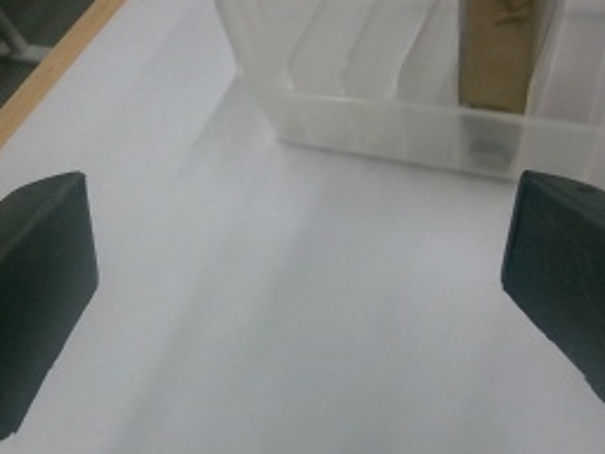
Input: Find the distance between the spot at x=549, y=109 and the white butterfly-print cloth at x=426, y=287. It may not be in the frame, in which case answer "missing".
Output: missing
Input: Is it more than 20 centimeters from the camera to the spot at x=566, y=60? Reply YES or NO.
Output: YES.
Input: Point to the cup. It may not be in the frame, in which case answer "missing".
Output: missing
